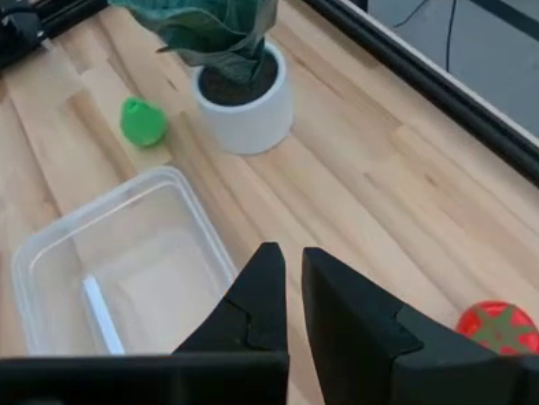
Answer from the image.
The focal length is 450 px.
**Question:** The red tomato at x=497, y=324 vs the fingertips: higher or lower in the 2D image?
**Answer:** The red tomato at x=497, y=324 is lower in the 2D image.

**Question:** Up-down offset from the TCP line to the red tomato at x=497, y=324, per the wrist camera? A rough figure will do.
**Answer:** I'd say 138 mm down.

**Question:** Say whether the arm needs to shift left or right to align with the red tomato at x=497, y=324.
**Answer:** I'm going with right.

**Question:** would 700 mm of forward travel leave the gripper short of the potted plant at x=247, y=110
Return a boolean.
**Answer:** False

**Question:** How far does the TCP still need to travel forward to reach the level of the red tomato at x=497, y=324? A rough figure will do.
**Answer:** 158 mm.

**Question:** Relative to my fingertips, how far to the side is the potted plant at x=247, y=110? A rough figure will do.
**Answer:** Close to 7 mm to the left.

